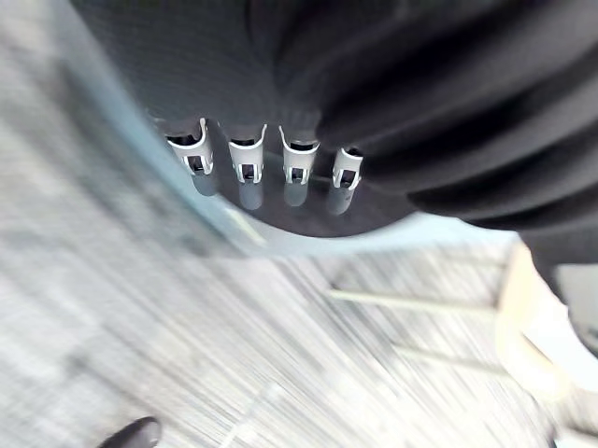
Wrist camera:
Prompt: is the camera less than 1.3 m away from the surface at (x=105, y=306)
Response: Yep.

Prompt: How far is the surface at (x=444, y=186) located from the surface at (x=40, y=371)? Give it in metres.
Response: 0.73 m.

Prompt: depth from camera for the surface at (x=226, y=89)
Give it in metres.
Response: 0.07 m.

